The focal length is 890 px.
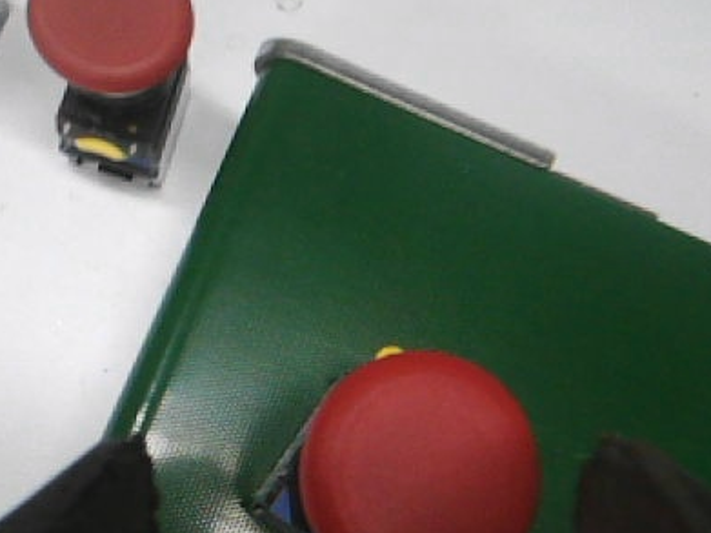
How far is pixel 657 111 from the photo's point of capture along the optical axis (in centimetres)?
32.3

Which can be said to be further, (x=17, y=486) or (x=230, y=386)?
(x=17, y=486)

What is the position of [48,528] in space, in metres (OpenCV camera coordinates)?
(-0.031, 0.026, 0.090)

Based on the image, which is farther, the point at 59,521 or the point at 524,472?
the point at 524,472

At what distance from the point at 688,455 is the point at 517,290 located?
60mm

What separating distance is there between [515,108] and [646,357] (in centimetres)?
11.9

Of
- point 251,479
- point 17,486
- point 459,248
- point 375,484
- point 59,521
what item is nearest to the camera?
point 59,521

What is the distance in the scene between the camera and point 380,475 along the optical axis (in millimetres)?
122

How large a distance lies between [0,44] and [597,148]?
7.90 inches

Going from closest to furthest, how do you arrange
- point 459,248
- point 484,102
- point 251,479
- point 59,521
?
point 59,521
point 251,479
point 459,248
point 484,102

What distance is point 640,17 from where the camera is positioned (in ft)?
1.085

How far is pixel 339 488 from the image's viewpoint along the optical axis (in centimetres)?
12.2

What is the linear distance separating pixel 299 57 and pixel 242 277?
0.058m

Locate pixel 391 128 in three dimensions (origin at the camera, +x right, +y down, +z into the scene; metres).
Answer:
(0.009, -0.035, 0.227)

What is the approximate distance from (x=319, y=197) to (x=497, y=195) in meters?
0.046

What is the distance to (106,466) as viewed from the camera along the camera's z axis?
4.14 inches

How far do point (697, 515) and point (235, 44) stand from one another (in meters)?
0.242

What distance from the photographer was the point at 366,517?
0.397 feet

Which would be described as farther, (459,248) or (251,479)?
(459,248)

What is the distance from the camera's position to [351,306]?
0.216 meters

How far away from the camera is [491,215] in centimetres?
22.7

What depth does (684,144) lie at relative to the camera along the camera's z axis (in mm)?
322

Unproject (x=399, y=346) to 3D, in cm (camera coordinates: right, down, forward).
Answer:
(1.1, 1.9, 21.5)
